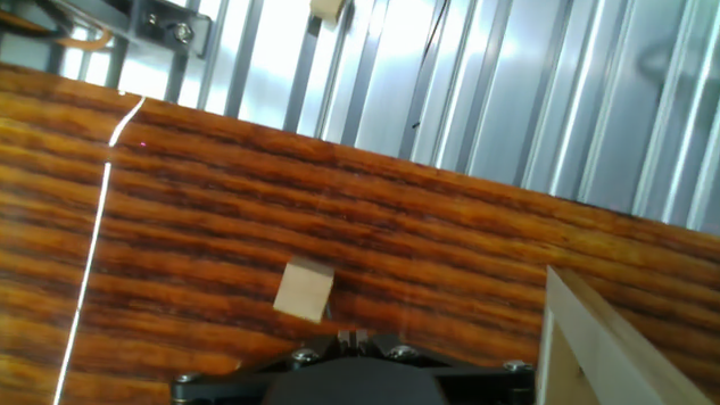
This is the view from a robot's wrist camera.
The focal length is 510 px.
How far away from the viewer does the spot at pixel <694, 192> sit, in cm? It's about 35 centimetres away.
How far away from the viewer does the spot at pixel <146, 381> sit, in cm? It's about 35 centimetres away.
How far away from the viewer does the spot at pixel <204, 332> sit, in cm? It's about 35 centimetres away.
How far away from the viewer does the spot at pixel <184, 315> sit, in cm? It's about 35 centimetres away.
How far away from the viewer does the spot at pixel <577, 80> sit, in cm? It's about 35 centimetres away.
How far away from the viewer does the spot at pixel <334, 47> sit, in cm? It's about 34 centimetres away.
